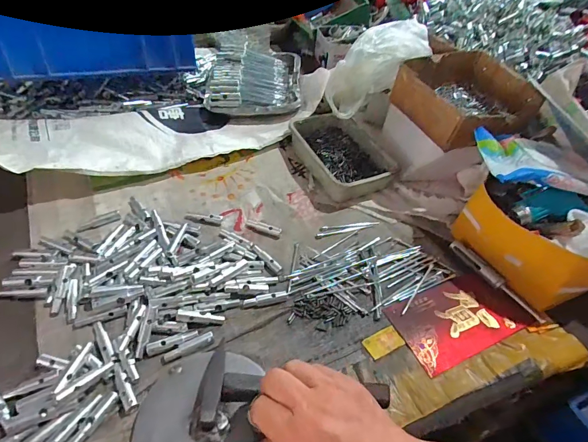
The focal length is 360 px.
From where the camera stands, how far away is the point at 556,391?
634 millimetres

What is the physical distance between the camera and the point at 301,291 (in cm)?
42.5

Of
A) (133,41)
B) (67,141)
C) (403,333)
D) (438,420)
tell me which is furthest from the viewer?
(133,41)

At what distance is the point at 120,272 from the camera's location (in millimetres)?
408

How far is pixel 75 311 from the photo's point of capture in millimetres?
382

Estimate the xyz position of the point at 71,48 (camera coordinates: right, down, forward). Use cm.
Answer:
(-35.6, -27.6, 57.1)

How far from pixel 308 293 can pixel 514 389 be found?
0.785 feet

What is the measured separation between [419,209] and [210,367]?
38.0 centimetres

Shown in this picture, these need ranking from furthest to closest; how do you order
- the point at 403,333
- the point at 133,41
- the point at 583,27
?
the point at 583,27 → the point at 133,41 → the point at 403,333

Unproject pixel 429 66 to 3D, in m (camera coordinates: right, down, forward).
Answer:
(0.224, -0.255, 0.589)

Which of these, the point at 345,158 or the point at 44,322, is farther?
the point at 345,158

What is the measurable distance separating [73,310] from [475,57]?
2.269ft

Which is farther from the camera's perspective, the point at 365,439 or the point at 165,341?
the point at 165,341

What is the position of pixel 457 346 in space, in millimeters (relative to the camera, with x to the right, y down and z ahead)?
(181, 140, 395)

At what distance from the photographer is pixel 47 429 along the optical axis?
0.301 meters

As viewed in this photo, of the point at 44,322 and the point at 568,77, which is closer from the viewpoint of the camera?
the point at 44,322

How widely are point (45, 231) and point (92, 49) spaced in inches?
12.77

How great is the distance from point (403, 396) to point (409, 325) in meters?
0.082

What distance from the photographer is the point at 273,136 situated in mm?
606

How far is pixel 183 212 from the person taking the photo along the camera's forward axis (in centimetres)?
50.0

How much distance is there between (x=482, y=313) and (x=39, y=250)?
54.0 centimetres

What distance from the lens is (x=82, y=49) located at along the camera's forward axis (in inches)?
22.75

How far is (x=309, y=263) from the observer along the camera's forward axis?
0.456m
